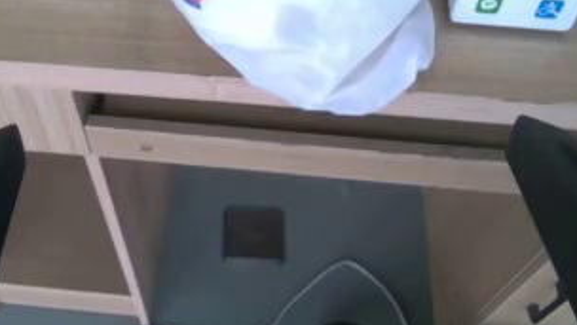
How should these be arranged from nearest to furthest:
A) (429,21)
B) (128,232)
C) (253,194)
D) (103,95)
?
(429,21), (103,95), (128,232), (253,194)

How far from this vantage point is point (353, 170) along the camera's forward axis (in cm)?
60.0

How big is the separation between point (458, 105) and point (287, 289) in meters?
0.70

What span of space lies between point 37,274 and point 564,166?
3.198 feet

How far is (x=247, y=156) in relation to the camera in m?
0.59

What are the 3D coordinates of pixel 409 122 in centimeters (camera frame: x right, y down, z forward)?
(10.5, -3.5, 57.4)

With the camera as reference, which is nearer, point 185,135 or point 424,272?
point 185,135

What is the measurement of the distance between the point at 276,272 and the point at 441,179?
0.59 meters

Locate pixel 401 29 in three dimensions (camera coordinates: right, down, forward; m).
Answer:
(0.081, -0.096, 0.471)

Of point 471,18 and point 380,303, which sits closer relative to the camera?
point 471,18

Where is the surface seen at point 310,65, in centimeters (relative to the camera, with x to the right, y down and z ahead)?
(1.4, -6.3, 41.3)

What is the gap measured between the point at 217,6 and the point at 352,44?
9.4cm

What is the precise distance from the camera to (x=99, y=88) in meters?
0.47

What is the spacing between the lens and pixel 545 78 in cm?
50.2

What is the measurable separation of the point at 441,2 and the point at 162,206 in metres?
0.69

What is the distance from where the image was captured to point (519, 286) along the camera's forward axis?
803 millimetres

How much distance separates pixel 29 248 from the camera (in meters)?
0.98

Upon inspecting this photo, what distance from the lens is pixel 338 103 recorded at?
0.43 m

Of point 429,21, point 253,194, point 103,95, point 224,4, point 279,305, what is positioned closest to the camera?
point 224,4

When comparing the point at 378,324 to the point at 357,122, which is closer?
the point at 357,122

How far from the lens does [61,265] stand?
975 mm

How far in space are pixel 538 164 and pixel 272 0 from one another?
0.29 meters

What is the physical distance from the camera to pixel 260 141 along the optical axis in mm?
570
